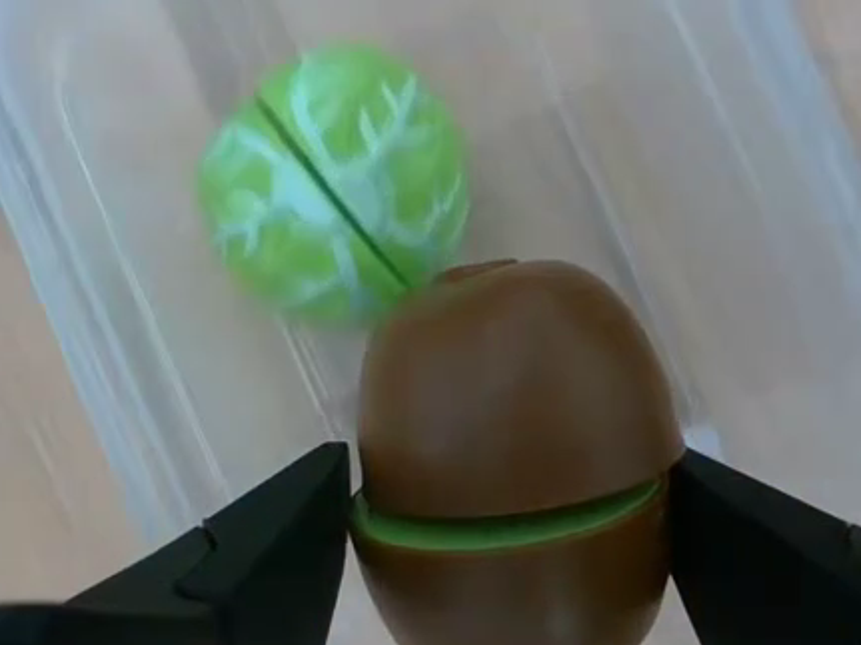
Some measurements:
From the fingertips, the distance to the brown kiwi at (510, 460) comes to 3 centimetres.
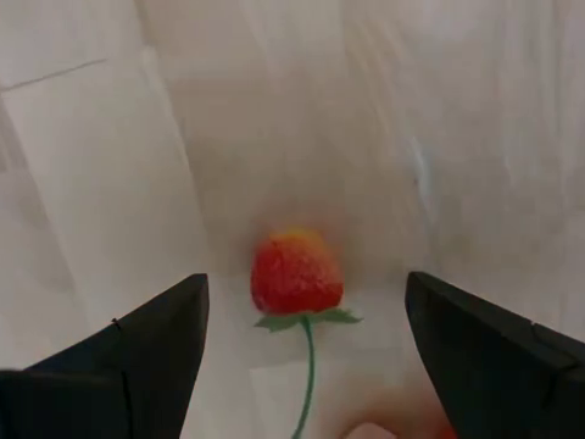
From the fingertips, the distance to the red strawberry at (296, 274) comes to 1 centimetre.
